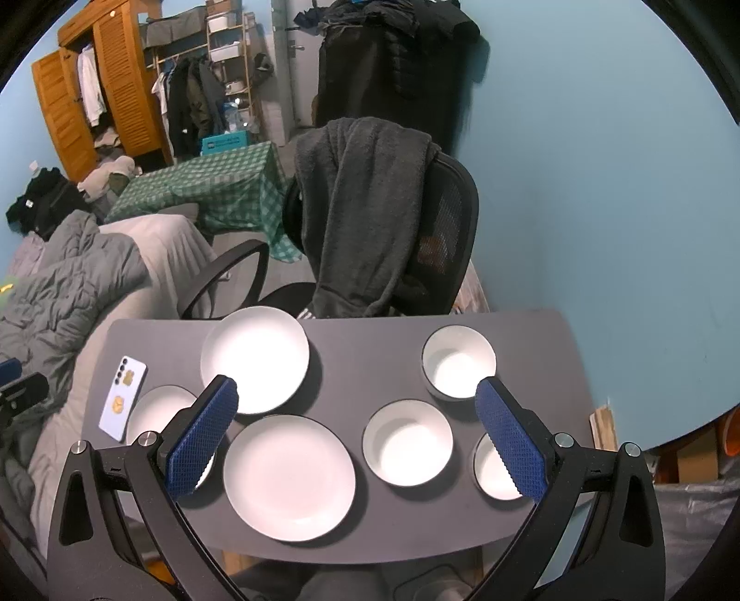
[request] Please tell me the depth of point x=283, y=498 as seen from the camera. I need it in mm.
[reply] ~282 millimetres
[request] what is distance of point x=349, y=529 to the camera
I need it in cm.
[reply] ~26.3 centimetres
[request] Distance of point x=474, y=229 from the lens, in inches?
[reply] ~15.4 inches
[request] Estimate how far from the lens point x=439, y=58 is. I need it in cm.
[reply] ~57.5 centimetres
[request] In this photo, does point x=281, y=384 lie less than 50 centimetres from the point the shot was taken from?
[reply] yes
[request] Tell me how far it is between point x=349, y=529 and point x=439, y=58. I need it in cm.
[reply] ~104.0 centimetres
